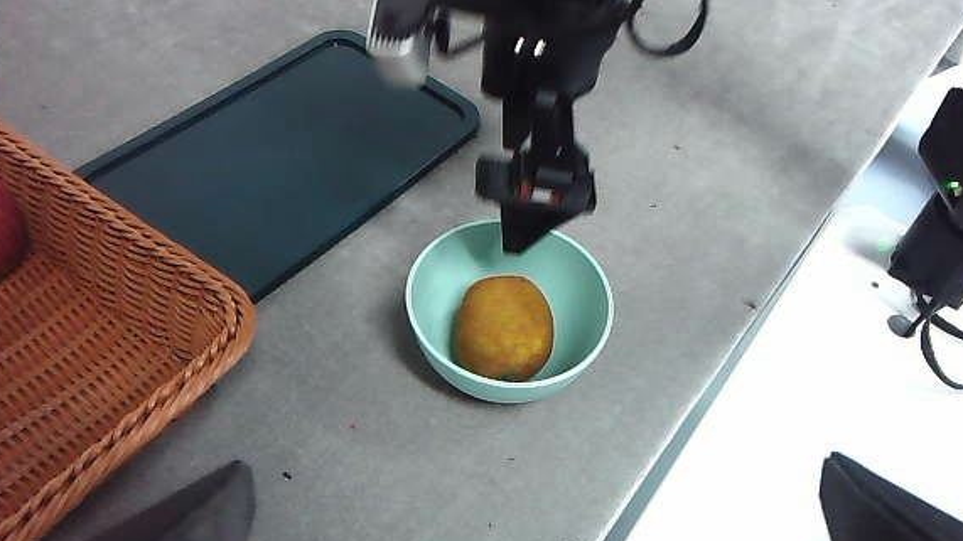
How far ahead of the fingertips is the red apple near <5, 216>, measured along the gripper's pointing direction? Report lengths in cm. Something like 30.8 centimeters.
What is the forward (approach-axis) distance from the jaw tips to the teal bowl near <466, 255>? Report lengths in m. Close to 0.352 meters.
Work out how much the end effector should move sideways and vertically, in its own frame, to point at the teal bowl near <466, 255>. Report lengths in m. Go 0.048 meters left and 0.074 meters down.
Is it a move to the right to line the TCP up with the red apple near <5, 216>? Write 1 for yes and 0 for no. 0
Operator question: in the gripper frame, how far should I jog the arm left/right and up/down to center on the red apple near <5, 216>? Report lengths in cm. You'd move 29.7 centimeters left and 3.7 centimeters down.
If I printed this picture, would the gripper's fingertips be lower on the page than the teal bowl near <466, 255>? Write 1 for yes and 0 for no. 1.
